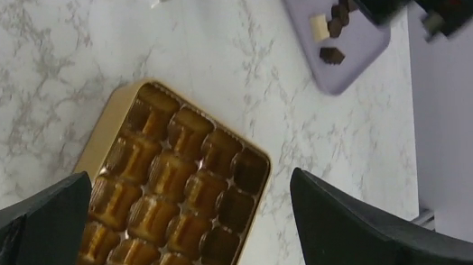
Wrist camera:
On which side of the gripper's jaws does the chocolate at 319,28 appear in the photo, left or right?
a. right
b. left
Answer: a
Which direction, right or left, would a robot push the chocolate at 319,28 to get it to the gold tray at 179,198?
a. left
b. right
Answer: a
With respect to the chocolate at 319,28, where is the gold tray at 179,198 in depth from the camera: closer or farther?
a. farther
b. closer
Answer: b
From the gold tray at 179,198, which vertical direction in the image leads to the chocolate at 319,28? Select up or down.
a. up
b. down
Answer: a
